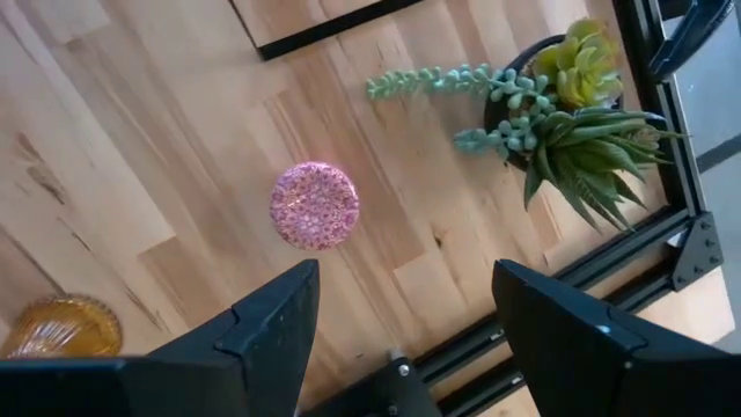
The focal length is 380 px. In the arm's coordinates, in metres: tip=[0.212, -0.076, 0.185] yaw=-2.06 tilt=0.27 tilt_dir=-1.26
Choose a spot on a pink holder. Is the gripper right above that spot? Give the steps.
Pink holder: at (313, 206)
Spot straight below the gripper: (351, 196)
Gap right in the picture: about -0.026 m
Gap up in the picture: about -0.006 m
Picture right, in the arm's axes = (cos(yaw), sin(yaw)) = (cos(-2.06), sin(-2.06)) = (-0.470, -0.883)
Picture up, in the arm's axes = (-sin(yaw), cos(yaw)) = (0.883, -0.470)
Move = gap right * picture right + gap up * picture up = -0.026 * (-0.470, -0.883) + (-0.006) * (0.883, -0.470) = (0.007, 0.026) m
Goal = tip + move = (0.212, -0.076) + (0.007, 0.026) = (0.219, -0.050) m
Distance to move = sqrt(0.007^2 + 0.026^2) = 0.027 m
Lined up (within 0.02 m)? 0.027 >= 0.02, so no
